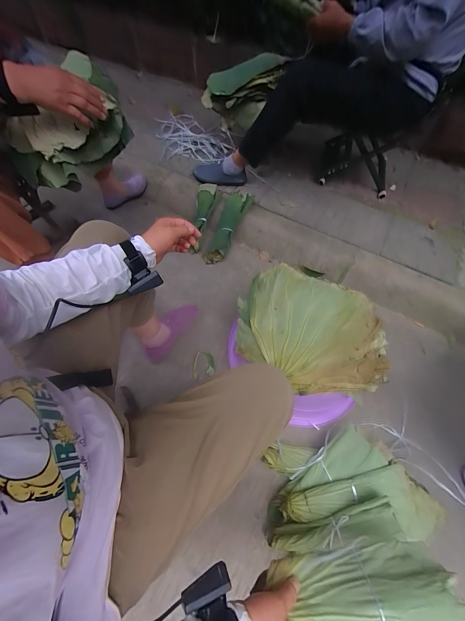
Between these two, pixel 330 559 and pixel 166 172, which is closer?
pixel 330 559

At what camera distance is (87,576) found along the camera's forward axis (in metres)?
0.271

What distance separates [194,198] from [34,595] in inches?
51.40

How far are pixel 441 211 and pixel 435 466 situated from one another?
1159 mm

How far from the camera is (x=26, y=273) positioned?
36.7 cm

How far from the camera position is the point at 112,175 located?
3.867 ft

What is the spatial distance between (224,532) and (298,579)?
0.356 meters

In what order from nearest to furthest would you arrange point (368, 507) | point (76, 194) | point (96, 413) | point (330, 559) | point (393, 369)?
1. point (96, 413)
2. point (330, 559)
3. point (368, 507)
4. point (393, 369)
5. point (76, 194)

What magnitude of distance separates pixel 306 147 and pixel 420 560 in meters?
1.579

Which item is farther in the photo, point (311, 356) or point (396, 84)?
point (396, 84)

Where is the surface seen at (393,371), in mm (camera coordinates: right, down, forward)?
(597, 225, 896)

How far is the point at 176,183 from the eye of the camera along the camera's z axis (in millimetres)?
1266

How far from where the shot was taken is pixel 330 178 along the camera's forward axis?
4.019 ft

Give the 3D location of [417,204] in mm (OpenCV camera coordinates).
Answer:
(937, -533, 1225)

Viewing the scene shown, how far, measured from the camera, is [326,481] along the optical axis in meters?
0.638

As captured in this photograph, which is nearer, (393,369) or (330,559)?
(330,559)

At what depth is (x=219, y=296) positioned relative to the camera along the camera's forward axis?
3.299 ft

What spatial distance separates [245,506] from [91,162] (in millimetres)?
1123

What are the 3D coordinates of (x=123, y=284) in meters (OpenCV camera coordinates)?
(-0.203, -0.049, 0.452)

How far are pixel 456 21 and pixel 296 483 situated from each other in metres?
1.378

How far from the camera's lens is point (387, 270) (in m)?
1.000

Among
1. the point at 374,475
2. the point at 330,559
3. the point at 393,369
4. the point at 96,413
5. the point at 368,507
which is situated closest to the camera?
the point at 96,413

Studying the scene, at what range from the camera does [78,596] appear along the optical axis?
262 millimetres
